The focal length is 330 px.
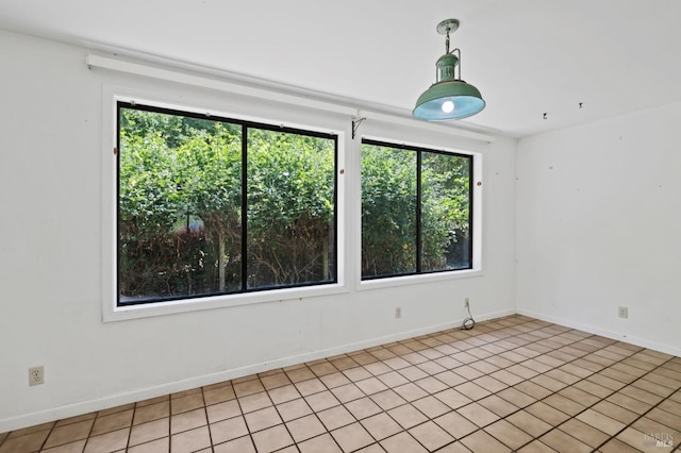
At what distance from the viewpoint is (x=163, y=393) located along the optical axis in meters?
2.47

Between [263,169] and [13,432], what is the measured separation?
242cm

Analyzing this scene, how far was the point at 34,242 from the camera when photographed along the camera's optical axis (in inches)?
83.4

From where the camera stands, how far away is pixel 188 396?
247 cm

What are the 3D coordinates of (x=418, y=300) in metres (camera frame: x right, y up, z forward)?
(0.88, -0.83, 3.76)

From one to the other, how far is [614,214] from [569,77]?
187cm

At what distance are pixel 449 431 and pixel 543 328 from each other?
2.65m

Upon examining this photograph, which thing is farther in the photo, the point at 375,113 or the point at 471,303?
the point at 471,303

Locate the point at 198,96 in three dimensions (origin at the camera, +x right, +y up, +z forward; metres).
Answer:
(-1.10, 1.01, 2.58)

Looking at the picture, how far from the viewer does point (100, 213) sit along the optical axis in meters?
2.29

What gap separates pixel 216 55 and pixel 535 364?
3651 mm

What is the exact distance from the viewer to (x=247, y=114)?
2.78 m

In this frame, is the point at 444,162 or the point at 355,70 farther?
the point at 444,162

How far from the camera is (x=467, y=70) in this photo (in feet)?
8.34

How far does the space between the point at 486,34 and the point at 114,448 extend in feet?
10.8

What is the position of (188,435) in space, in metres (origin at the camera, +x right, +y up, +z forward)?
(-0.92, -1.27, 2.02)

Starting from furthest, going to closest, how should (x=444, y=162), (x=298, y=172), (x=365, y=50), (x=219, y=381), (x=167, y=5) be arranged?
(x=444, y=162)
(x=298, y=172)
(x=219, y=381)
(x=365, y=50)
(x=167, y=5)

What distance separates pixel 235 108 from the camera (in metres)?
2.72

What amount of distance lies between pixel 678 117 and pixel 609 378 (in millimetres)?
2542

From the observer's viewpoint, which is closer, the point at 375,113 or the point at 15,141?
the point at 15,141

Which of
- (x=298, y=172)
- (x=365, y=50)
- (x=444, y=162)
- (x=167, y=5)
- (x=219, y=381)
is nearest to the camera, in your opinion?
(x=167, y=5)

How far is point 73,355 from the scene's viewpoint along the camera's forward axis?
2.21 metres

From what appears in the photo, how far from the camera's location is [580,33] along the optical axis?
6.66 ft
